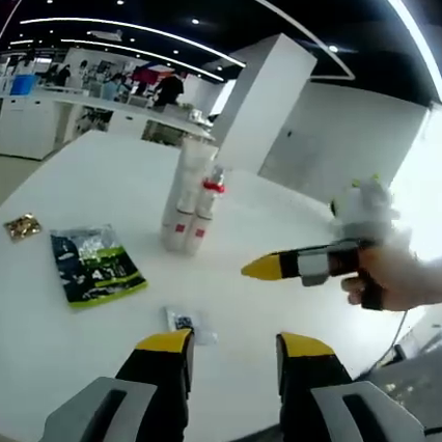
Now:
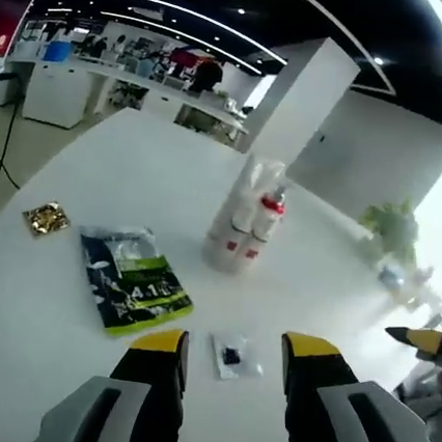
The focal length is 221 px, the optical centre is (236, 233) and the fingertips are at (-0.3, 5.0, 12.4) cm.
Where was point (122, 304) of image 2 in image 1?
[84, 284]
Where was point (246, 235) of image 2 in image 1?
[191, 215]
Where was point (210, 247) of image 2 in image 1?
[164, 234]
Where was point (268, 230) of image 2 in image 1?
[210, 208]
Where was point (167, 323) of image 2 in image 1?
[125, 298]
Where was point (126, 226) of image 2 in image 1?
[90, 226]
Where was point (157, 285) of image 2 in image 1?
[114, 268]
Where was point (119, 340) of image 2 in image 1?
[81, 313]
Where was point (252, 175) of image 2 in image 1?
[187, 161]
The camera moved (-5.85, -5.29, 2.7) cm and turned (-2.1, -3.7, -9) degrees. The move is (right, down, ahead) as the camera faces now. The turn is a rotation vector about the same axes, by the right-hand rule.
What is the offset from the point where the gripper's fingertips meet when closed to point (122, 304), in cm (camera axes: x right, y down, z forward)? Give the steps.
Match in image 1: (84, 284)
Lens distortion: too large to triangulate
Depth by eye ≈ 21.5 cm
Right of the camera ≈ -12.9 cm
Down from the camera ≈ 7.9 cm
From the fingertips = (right, down, depth) - fingertips = (-12.9, 7.9, 21.5) - (-0.3, 5.0, 12.4) = (-12.6, 2.9, 9.1) cm
Is that point where the fingertips would close? no
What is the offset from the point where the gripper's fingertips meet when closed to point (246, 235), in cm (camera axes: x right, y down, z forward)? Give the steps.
Match in image 1: (191, 215)
Lens distortion: small
Without the rotation = (191, 215) rotated by (2.1, 3.7, 9) degrees = (209, 201)
Parallax in x = 209 - 246 = -37 px
Pixels from centre = 209 - 236 = -27 px
Depth = (focal length × move right - pixels from centre × move ahead) / parallax = (221 × (-5.85) - (-27) × 2.7) / (-37) = (-1292.85 - (-72.9)) / (-37) = -1219.95 / (-37) = 33.0 cm
Right of the camera = (x - centre x) × depth / focal length = (246 - 236) × 33.0 / 221 = 1.5 cm
Down from the camera = (y - centre y) × depth / focal length = (235 - 233) × 33.0 / 221 = 0.3 cm
From the fingertips = (right, down, depth) - fingertips = (1.5, 0.3, 33.0) - (-0.3, 5.0, 12.4) = (1.8, -4.7, 20.6) cm
Is that point where the fingertips would close? no
